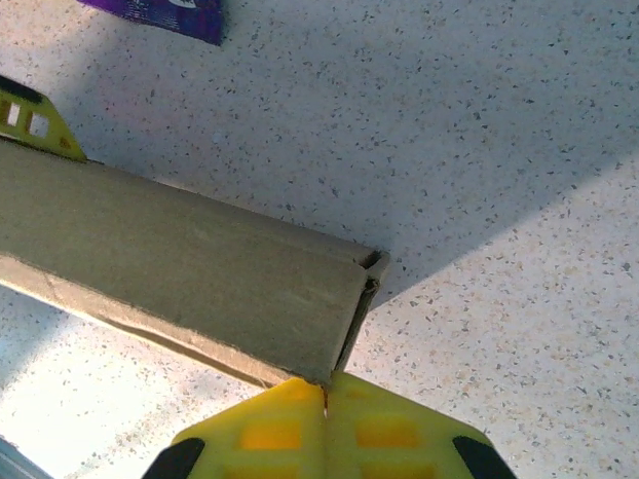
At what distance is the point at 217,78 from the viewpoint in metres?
0.28

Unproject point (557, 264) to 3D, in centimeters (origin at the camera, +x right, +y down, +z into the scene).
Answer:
(12.8, 1.4, 21.5)

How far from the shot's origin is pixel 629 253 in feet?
0.68

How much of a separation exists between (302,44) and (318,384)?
23.8 centimetres

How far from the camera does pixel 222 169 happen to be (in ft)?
0.90

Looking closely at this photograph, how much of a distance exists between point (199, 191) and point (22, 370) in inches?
8.28

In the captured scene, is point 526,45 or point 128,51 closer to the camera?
point 526,45

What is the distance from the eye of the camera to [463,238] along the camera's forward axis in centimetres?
22.9

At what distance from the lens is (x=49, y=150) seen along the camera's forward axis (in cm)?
18.9

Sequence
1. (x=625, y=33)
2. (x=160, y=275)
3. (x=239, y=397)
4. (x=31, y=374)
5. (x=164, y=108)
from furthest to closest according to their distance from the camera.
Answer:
(x=31, y=374), (x=164, y=108), (x=239, y=397), (x=625, y=33), (x=160, y=275)

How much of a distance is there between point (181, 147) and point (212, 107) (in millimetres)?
36

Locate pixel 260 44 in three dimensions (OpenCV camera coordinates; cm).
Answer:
(-4.0, -13.0, 27.0)

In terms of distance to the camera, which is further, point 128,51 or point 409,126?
point 128,51

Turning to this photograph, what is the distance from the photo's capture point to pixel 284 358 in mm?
89

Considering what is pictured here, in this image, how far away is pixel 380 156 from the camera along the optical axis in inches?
9.60

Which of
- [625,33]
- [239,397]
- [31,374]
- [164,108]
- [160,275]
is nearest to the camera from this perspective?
[160,275]

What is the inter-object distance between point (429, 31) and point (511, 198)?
0.11 m

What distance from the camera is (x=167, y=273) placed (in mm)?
106

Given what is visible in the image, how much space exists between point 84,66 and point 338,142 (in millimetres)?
215

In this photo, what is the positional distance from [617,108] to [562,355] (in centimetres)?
13.4

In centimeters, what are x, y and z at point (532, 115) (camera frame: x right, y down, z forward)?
(11.8, -6.8, 22.1)

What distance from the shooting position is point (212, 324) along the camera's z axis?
9.5 cm

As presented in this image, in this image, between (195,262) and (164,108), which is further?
(164,108)
